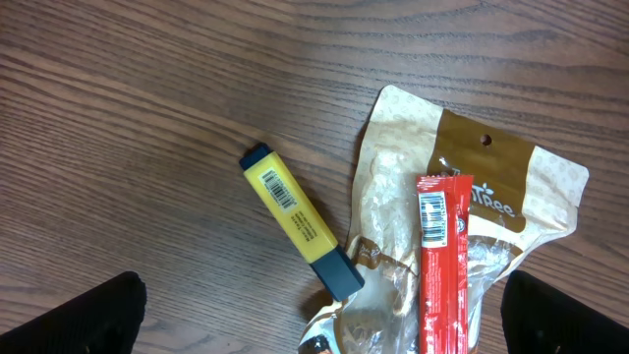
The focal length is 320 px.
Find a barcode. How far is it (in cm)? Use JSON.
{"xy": [433, 214], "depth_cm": 18.7}
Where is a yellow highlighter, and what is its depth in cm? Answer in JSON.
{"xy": [269, 177], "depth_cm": 20.7}
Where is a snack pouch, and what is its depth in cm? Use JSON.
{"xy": [423, 141], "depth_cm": 20.5}
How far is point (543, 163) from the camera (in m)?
0.218
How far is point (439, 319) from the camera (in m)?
0.197
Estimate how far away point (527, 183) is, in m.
0.211
